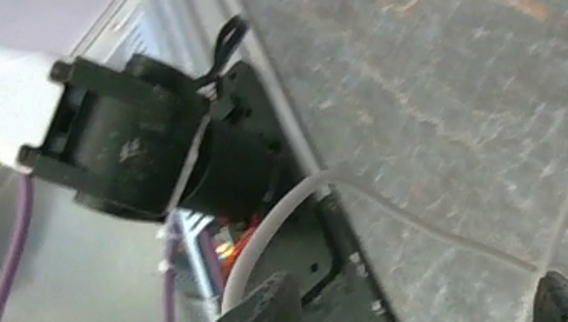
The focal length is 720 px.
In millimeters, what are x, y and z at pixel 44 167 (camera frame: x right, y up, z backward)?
(-118, -4, -394)

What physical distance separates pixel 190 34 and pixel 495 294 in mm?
372

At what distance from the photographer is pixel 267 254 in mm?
480

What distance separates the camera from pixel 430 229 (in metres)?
0.40

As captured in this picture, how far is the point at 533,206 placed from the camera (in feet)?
1.16

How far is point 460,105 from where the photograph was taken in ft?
1.33

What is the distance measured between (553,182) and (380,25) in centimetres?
17.4

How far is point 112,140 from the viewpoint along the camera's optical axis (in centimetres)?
39.7

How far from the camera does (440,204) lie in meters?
0.40

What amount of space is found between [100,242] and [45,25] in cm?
23.3

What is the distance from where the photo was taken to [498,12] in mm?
406

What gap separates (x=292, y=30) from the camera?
0.54 m

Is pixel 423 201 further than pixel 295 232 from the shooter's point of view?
No

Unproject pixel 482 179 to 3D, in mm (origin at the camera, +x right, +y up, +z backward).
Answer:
(109, -10, -382)

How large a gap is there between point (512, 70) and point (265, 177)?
0.566 feet

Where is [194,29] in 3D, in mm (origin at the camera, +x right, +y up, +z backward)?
(-70, 108, -630)

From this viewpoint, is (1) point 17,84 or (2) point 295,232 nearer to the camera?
(1) point 17,84

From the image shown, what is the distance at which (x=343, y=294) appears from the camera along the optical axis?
1.406ft

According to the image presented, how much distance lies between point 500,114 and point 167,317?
284 mm

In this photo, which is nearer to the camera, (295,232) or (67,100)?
(67,100)

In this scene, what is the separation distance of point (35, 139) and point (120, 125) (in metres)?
0.04
